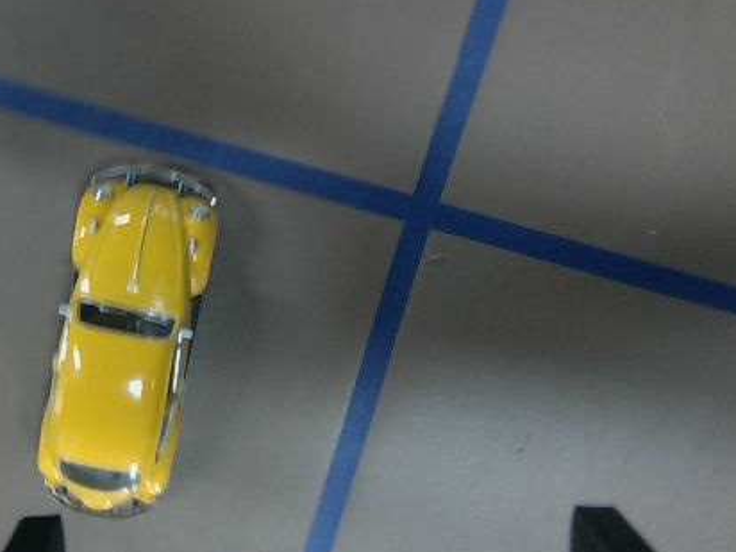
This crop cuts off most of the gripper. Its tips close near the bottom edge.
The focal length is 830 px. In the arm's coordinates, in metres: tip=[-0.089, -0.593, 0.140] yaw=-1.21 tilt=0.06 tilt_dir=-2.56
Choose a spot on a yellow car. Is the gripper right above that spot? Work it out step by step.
Yellow car: at (143, 243)
Going straight down, the gripper lands at: (275, 330)
Gap right in the image ≈ -0.044 m
Gap up in the image ≈ 0.037 m
Image right, in the arm's axes = (cos(yaw), sin(yaw)) = (cos(-1.21), sin(-1.21)) = (0.353, -0.936)
Image up, in the arm's axes = (-sin(yaw), cos(yaw)) = (0.936, 0.353)
Move = gap right × image right + gap up × image up = -0.044 × (0.353, -0.936) + 0.037 × (0.936, 0.353) = (0.019, 0.054) m
Goal = tip + move = (-0.089, -0.593) + (0.019, 0.054) = (-0.070, -0.539) m
Length of the move = √(0.019² + 0.054²) = 0.057 m
Lined up (within 0.02 m)? 0.057 ≥ 0.02, so no
